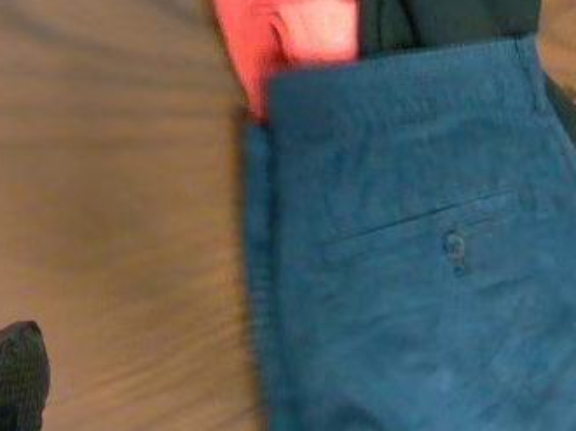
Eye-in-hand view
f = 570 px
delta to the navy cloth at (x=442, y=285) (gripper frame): right 65 mm; down 116 mm; forward 177 mm
